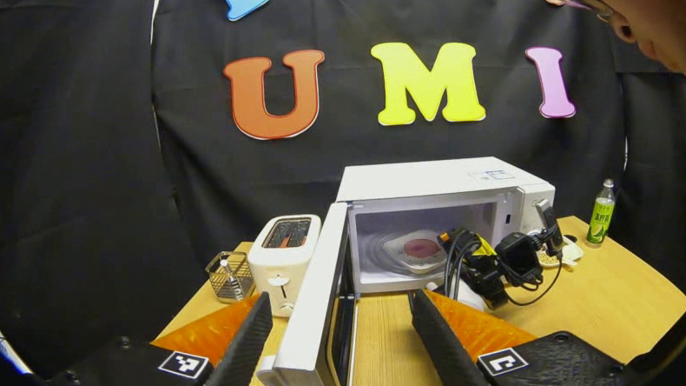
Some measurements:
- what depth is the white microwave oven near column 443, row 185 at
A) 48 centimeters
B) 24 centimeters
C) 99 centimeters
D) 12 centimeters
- A
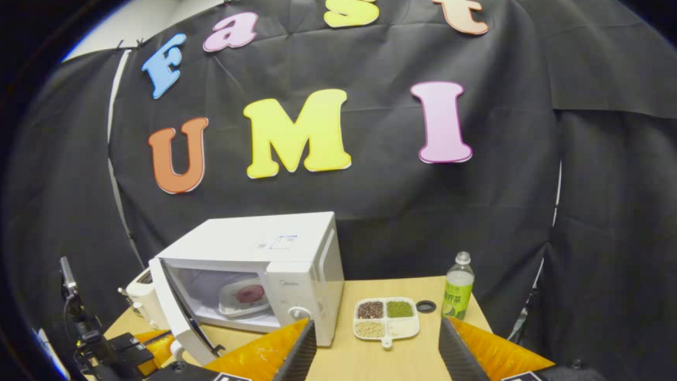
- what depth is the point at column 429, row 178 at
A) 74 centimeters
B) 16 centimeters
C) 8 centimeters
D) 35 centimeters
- A
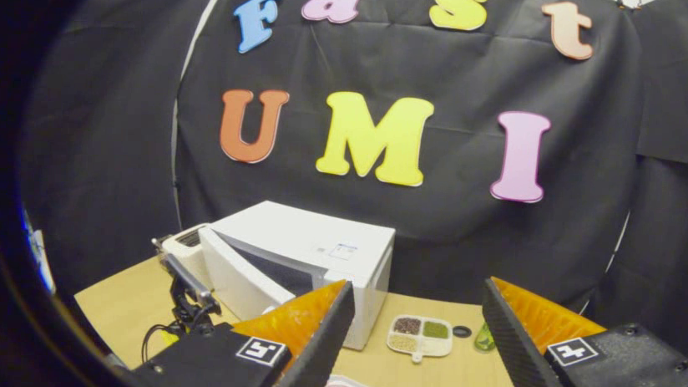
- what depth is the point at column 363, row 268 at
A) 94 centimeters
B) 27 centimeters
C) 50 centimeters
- C
